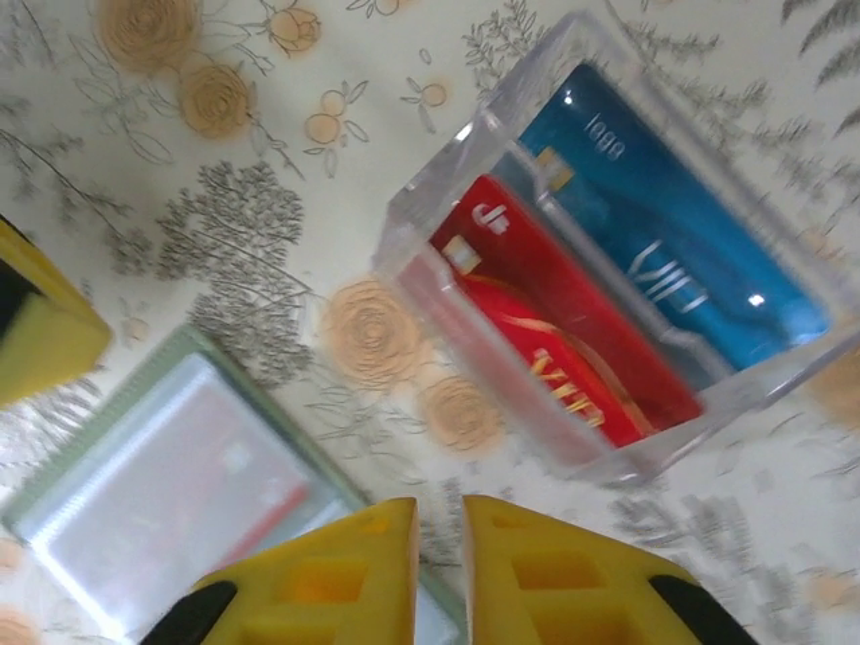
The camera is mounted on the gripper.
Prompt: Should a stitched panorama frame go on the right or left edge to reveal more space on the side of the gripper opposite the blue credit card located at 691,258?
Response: Left

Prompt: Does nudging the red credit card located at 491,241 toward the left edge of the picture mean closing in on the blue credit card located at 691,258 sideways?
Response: No

